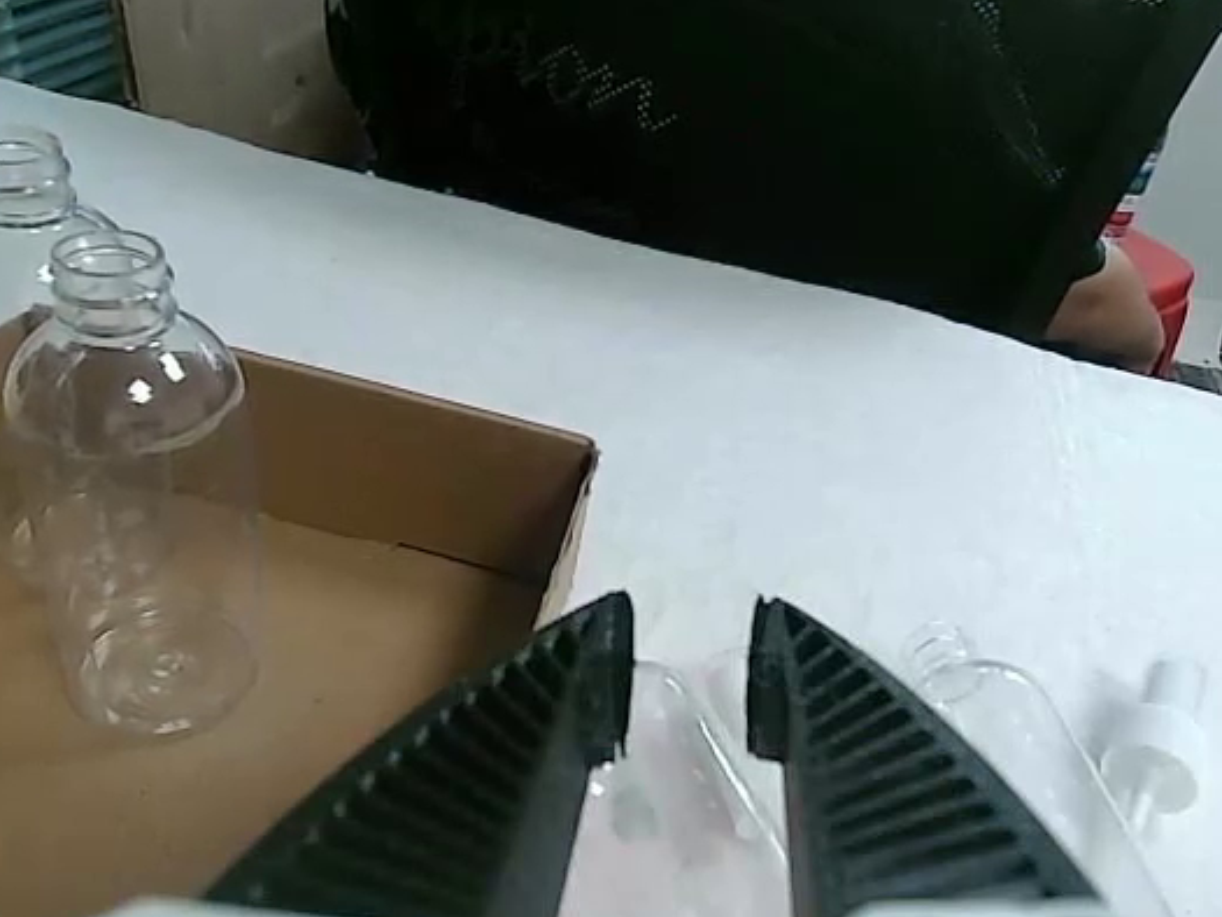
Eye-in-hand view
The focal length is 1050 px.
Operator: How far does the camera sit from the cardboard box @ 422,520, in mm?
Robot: Roughly 286 millimeters.
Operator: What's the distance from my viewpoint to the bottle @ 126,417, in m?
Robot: Close to 0.198 meters.
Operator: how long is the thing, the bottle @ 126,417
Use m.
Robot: 0.112 meters end to end.
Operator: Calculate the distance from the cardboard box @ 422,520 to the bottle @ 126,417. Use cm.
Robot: About 9.7 centimeters, straight-line.
